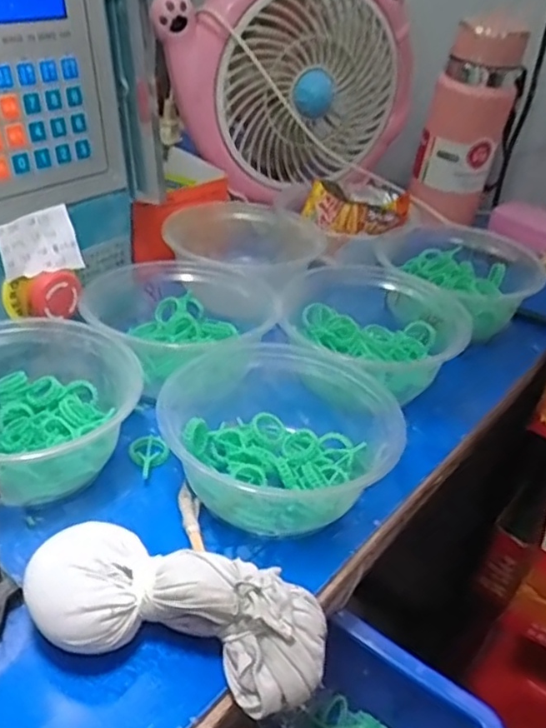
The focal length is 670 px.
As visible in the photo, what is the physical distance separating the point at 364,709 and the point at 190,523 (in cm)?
18.2

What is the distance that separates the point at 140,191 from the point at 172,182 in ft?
0.575

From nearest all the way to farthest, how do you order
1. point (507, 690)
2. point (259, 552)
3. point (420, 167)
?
point (259, 552)
point (507, 690)
point (420, 167)

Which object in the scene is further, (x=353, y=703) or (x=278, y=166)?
(x=278, y=166)

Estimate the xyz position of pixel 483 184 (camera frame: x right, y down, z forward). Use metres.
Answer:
(0.225, -0.191, 0.749)

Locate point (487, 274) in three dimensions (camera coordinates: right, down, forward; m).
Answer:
(0.181, -0.075, 0.586)

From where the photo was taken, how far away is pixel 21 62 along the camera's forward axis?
0.401 meters

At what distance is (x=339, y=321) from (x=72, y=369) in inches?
7.89

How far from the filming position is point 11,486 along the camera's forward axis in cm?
36.2

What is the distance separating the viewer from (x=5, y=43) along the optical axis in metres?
0.392

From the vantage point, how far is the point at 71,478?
0.369 metres

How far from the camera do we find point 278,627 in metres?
0.289

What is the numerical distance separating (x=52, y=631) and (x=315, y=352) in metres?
0.231

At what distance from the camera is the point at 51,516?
369 mm

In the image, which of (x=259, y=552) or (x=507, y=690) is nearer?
(x=259, y=552)

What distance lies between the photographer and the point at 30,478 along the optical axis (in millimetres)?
362

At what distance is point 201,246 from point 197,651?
0.393m

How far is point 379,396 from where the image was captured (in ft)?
1.322

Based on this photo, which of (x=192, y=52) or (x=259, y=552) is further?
(x=192, y=52)

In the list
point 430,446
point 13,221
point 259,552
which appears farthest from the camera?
point 430,446

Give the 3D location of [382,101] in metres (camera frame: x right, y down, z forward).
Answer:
(0.107, -0.259, 0.692)

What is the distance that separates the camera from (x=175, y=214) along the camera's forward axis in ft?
1.897

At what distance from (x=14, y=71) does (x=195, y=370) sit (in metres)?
0.210
